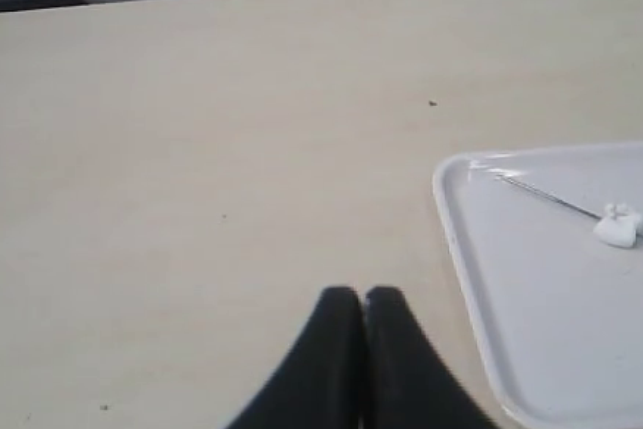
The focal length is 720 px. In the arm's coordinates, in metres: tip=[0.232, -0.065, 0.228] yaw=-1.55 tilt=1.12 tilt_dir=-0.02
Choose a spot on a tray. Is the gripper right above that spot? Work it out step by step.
Tray: at (601, 343)
Going straight down, the gripper lands: below the picture
Offset right in the picture ≈ 0.149 m
Offset up in the picture ≈ 0.136 m
Picture right, in the arm's axes = (cos(yaw), sin(yaw)) = (cos(-1.55), sin(-1.55)) = (0.021, -1.000)
Picture up, in the arm's axes = (-sin(yaw), cos(yaw)) = (1.000, 0.021)
Move = offset right · picture right + offset up · picture up = 0.149 · (0.021, -1.000) + 0.136 · (1.000, 0.021) = (0.139, -0.146) m
Target = tip + move = (0.232, -0.065) + (0.139, -0.146) = (0.371, -0.211) m
Length of the move = √(0.139² + (-0.146)²) = 0.202 m
Lined up (within 0.02 m)? 0.202 ≥ 0.02, so no
